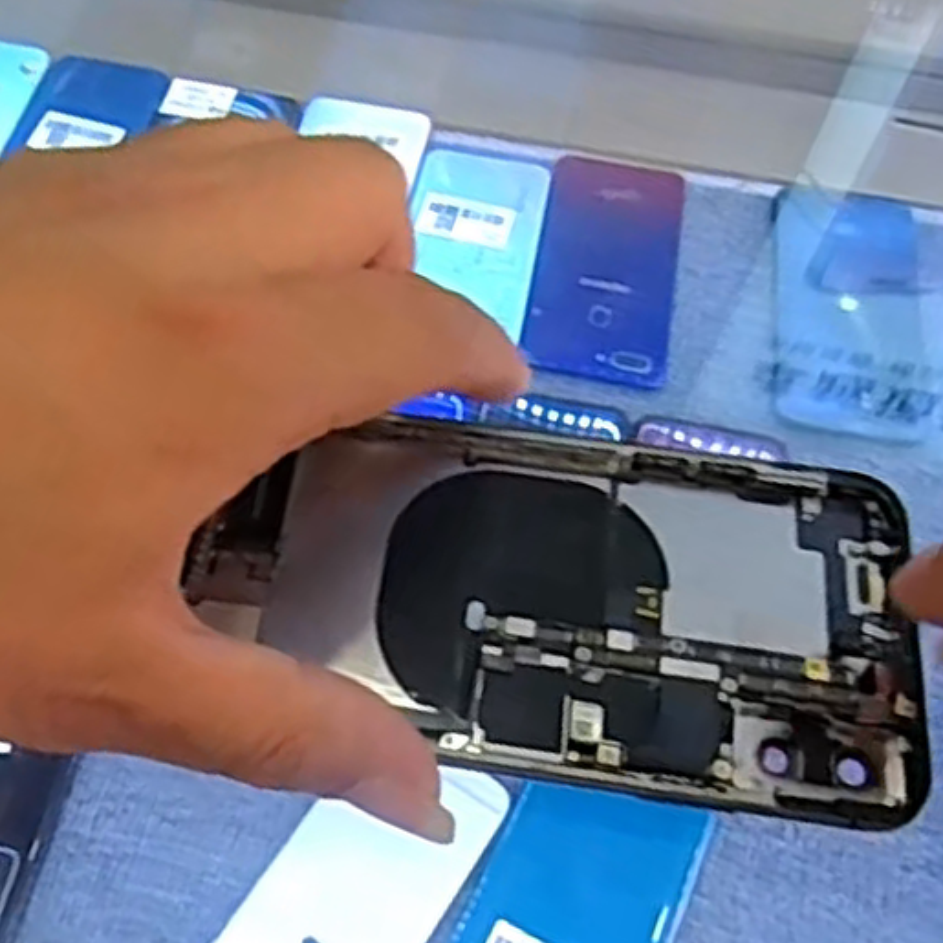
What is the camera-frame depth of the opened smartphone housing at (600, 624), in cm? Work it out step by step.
Opposite edges: (187, 557), (923, 658)
True size parallel to the image plane ≈ 14.1 cm
Apparent size = sqrt((923 - 187)^2 + (658 - 557)^2) = 743 px
Focal length ≈ 1150 px
Depth = focal length * true size / apparent size = 1150 * 14.1 / 743 = 21.8 cm
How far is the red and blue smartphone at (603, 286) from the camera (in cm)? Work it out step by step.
Opposite edges: (625, 165), (590, 380)
True size parallel to the image plane ≈ 11.8 cm
Apparent size = sqrt((625 - 590)^2 + (380 - 165)^2) = 218 px
Depth = focal length * true size / apparent size = 1150 * 11.8 / 218 = 62.2 cm
